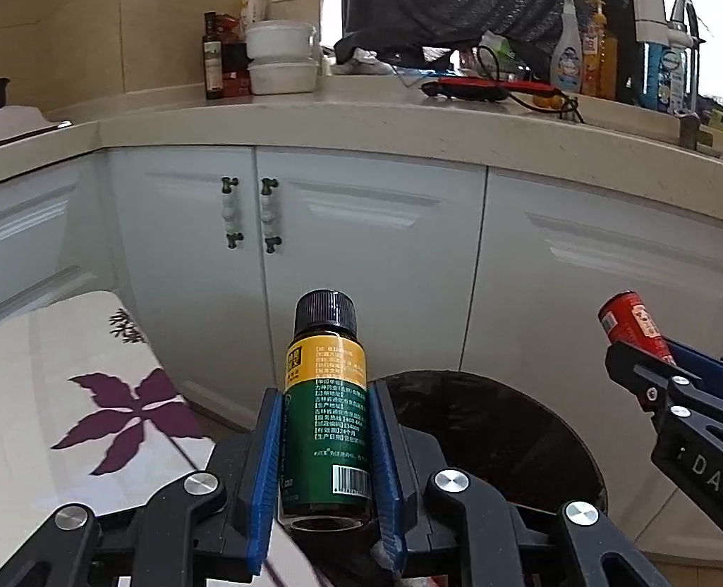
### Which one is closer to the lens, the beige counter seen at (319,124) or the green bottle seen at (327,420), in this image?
green bottle

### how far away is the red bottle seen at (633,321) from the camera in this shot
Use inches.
6.5

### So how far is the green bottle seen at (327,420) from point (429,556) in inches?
1.8

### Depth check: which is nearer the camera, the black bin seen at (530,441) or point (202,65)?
black bin seen at (530,441)

